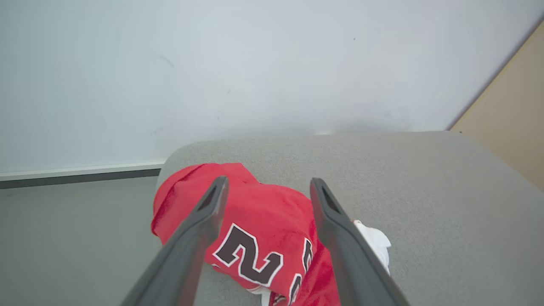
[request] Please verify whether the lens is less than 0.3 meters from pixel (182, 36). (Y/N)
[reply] N
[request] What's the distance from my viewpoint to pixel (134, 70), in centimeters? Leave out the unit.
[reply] 51.3
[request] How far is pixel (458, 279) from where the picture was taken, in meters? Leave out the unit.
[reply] 0.319
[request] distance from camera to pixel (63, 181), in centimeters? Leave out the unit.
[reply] 68.7
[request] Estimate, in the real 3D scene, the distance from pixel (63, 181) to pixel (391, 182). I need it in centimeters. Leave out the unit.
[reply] 100.8
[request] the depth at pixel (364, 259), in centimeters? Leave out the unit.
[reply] 6.6
